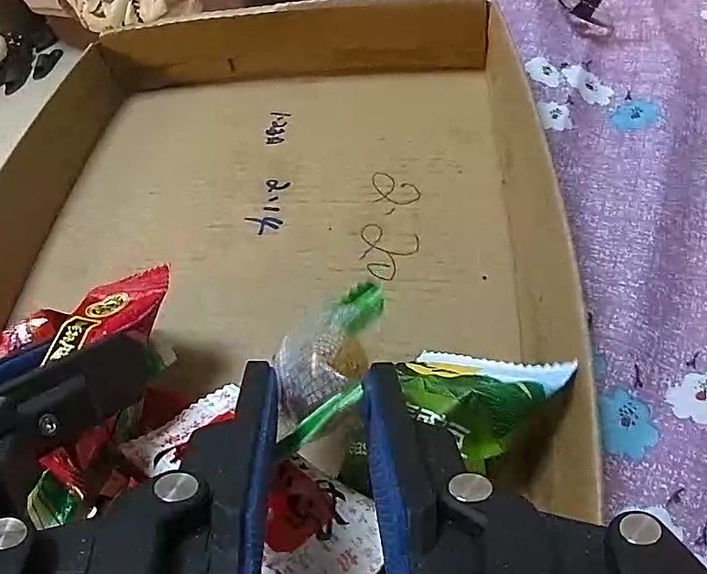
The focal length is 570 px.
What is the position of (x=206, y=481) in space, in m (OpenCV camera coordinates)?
(-0.022, 0.030, 0.080)

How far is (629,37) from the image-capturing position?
248 millimetres

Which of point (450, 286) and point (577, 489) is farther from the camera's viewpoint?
point (450, 286)

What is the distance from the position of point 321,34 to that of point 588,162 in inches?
5.30

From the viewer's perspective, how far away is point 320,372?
0.414ft

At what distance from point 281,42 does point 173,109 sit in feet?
0.21

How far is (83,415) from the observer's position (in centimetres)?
11.5

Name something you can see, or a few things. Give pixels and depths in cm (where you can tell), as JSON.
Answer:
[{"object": "clear green-ended candy", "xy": [322, 347]}, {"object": "shallow cardboard box", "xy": [542, 187], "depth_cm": 16.1}]

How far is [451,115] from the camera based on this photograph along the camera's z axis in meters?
0.23

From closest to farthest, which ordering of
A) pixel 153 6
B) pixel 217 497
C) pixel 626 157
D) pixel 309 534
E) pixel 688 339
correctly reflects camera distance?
pixel 217 497
pixel 309 534
pixel 688 339
pixel 626 157
pixel 153 6

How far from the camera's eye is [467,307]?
17.7 centimetres

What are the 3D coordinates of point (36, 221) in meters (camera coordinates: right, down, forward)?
(-0.139, -0.027, 0.218)

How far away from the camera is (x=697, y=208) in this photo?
7.26 inches

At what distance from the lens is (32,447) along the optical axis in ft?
0.32

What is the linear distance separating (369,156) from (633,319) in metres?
0.12

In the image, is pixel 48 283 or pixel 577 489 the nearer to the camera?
pixel 577 489

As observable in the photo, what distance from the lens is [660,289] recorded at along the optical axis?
0.17 m

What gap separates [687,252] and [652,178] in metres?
0.04
